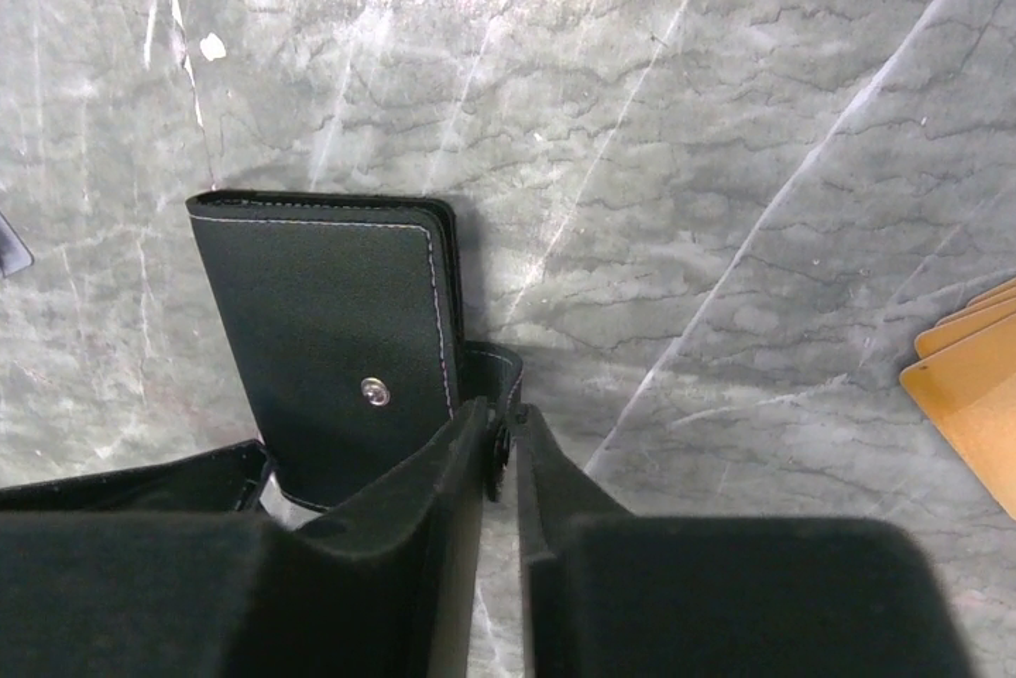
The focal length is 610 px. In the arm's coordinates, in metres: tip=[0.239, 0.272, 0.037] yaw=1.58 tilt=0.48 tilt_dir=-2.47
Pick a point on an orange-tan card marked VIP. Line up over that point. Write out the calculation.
Orange-tan card marked VIP: at (975, 382)
Going straight down, the gripper lands at: (530, 362)
Gap right in the picture ≈ 0.106 m
Gap up in the picture ≈ 0.012 m (measured parallel to the ground, though from here the point appears below the landing spot)
Picture right, in the arm's axes = (cos(yaw), sin(yaw)) = (cos(1.58), sin(1.58)) = (-0.009, 1.000)
Picture up, in the arm's axes = (-sin(yaw), cos(yaw)) = (-1.000, -0.009)
Move = gap right · picture right + gap up · picture up = 0.106 · (-0.009, 1.000) + 0.012 · (-1.000, -0.009) = (-0.013, 0.106) m
New position = tip + move = (0.239, 0.272) + (-0.013, 0.106) = (0.226, 0.378) m
Length of the move = √((-0.013)² + 0.106²) = 0.107 m
Lined up before the move (within 0.02 m)? 0.107 ≥ 0.02, so no
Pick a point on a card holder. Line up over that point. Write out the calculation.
Card holder: at (330, 267)
Going straight down, the gripper lands at: (530, 362)
Gap right in the picture ≈ -0.048 m
Gap up in the picture ≈ 0.028 m
Picture right, in the arm's axes = (cos(yaw), sin(yaw)) = (cos(1.58), sin(1.58)) = (-0.009, 1.000)
Picture up, in the arm's axes = (-sin(yaw), cos(yaw)) = (-1.000, -0.009)
Move = gap right · picture right + gap up · picture up = -0.048 · (-0.009, 1.000) + 0.028 · (-1.000, -0.009) = (-0.028, -0.048) m
New position = tip + move = (0.239, 0.272) + (-0.028, -0.048) = (0.211, 0.224) m
Length of the move = √((-0.028)² + (-0.048)²) = 0.056 m
Lined up before the move (within 0.02 m)? 0.056 ≥ 0.02, so no
